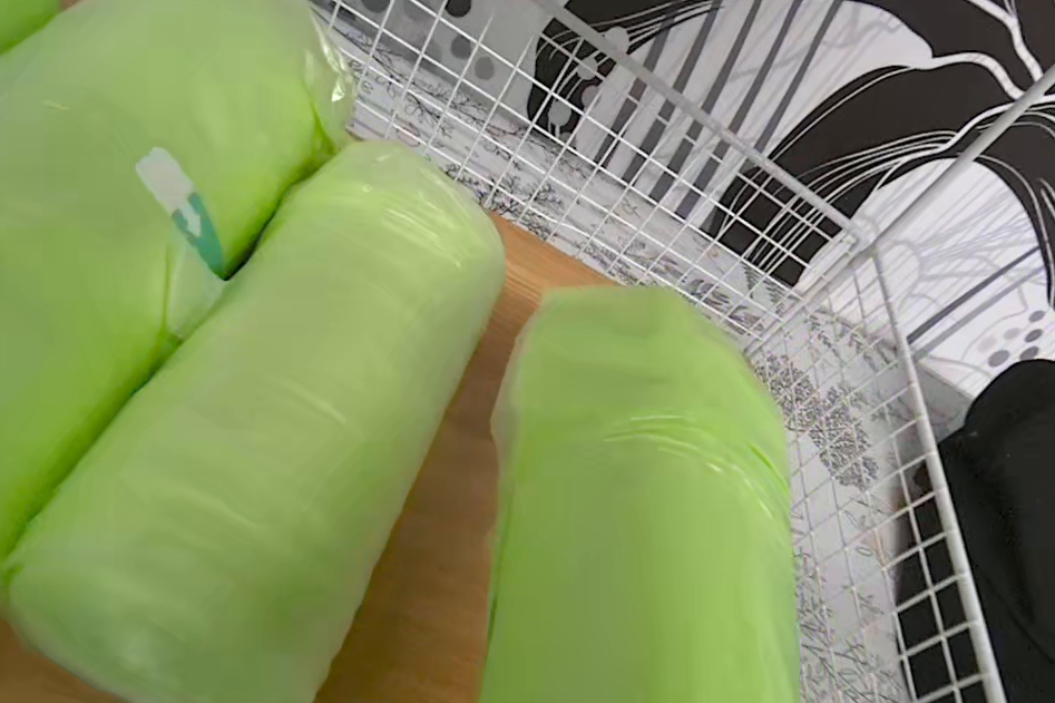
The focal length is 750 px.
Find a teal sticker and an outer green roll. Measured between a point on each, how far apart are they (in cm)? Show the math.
Teal sticker: at (163, 174), depth ≈ 14.2 cm
Outer green roll: at (193, 564), depth ≈ 11.6 cm
Gap in the image plane ≈ 6.8 cm
Depth gap = 14.2 - 11.6 = 2.6 cm
Distance = √(gap in the image plane² + depth gap²) = √(6.8² + 2.6²) = 7.3 cm
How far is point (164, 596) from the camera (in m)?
0.11
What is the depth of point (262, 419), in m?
0.13
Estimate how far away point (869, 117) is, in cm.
37.5
